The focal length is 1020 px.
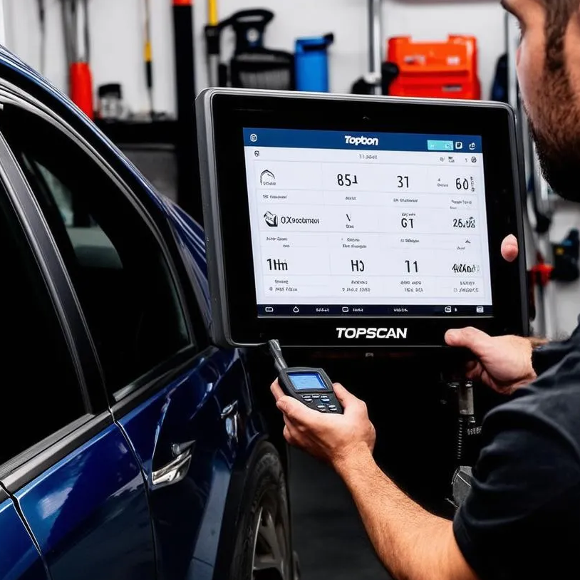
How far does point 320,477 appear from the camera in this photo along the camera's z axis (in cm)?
403

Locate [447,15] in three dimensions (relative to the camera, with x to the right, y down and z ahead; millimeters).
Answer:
(896, -1567, 5823)

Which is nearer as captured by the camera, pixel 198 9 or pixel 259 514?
pixel 259 514

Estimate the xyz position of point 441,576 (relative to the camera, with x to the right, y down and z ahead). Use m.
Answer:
(0.15, 0.29, 1.04)

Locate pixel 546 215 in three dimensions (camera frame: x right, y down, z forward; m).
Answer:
(1.41, -0.41, 5.61)

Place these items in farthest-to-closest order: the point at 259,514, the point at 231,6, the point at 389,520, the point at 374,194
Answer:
1. the point at 231,6
2. the point at 259,514
3. the point at 374,194
4. the point at 389,520

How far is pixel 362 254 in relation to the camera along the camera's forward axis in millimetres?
1390

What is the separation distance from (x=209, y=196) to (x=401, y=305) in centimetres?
31

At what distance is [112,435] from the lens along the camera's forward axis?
1.46 metres

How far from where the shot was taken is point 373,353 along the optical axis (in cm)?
143

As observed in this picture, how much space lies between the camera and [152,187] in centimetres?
199

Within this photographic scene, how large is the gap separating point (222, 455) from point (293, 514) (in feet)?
6.06

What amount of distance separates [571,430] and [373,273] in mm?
565

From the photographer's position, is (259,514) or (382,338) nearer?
(382,338)

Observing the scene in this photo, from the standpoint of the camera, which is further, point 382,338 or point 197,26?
point 197,26

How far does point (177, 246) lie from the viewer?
2.01 m

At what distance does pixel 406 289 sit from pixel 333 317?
0.36ft

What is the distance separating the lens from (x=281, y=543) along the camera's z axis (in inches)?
89.2

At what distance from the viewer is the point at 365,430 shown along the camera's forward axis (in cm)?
128

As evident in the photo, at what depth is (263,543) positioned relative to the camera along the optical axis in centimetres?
212

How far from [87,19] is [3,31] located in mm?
839

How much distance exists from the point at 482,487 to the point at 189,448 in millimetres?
827

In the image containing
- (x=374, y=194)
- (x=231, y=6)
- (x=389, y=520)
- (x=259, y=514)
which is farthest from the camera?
(x=231, y=6)
